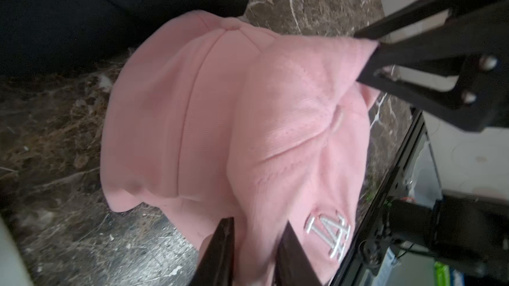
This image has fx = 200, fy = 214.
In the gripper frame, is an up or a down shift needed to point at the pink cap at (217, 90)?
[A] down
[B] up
B
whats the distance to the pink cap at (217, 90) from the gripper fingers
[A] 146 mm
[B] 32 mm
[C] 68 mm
C
